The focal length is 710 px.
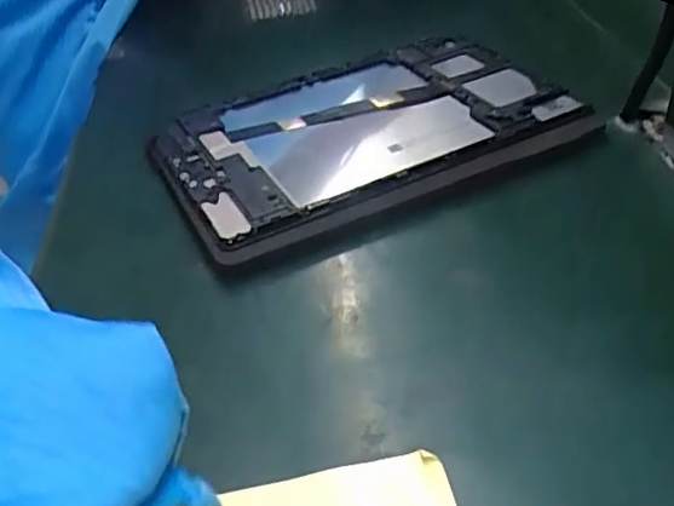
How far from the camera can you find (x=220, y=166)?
40.7 cm

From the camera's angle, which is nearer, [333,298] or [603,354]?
[603,354]

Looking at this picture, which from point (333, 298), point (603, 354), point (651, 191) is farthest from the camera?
point (651, 191)

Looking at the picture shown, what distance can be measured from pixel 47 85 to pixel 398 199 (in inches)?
19.20

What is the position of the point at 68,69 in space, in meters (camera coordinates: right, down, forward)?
(-0.262, -0.178, 0.687)

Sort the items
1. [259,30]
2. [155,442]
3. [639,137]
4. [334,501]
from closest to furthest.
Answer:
1. [155,442]
2. [334,501]
3. [639,137]
4. [259,30]

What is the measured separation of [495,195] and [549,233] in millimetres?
38

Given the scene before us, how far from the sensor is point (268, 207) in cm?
36.7

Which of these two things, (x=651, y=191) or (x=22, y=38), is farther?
(x=22, y=38)

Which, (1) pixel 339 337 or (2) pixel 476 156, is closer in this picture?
(1) pixel 339 337

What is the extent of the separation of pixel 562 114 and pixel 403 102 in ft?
0.320

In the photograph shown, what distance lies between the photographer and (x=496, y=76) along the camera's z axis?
470 mm

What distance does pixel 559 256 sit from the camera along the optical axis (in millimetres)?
345

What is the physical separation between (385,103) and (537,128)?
0.097 metres

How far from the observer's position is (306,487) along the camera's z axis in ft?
0.853

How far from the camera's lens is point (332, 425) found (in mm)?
278

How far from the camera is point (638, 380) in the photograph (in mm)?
285

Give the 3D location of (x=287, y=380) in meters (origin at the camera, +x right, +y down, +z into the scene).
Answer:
(-0.021, 0.055, 0.302)

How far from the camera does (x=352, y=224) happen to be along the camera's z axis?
0.362 m

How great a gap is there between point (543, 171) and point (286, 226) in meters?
0.152

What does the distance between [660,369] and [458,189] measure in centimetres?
14.2

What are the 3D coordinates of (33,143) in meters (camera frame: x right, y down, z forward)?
(-0.319, -0.115, 0.741)

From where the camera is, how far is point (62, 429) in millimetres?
180
